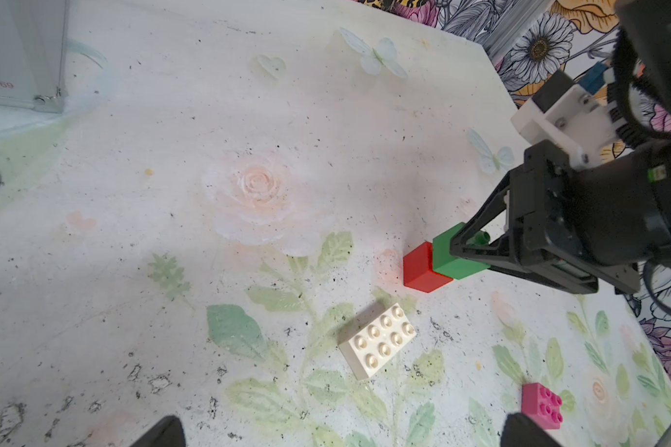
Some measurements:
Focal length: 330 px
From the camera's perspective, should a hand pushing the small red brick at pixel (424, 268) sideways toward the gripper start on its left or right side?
right
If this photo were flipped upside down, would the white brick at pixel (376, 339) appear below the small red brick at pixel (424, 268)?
no
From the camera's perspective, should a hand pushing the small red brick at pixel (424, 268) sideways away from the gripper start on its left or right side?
left
